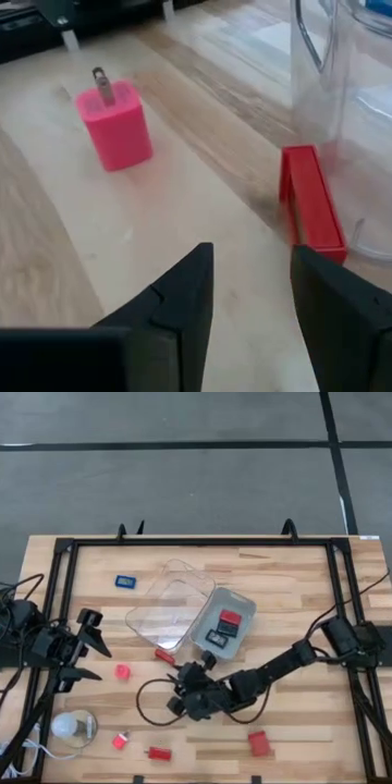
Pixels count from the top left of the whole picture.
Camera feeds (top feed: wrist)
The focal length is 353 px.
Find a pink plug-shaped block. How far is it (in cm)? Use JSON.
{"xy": [116, 122], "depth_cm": 19.8}
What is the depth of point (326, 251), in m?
0.130
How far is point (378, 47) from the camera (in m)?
0.303
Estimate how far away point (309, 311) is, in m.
0.088
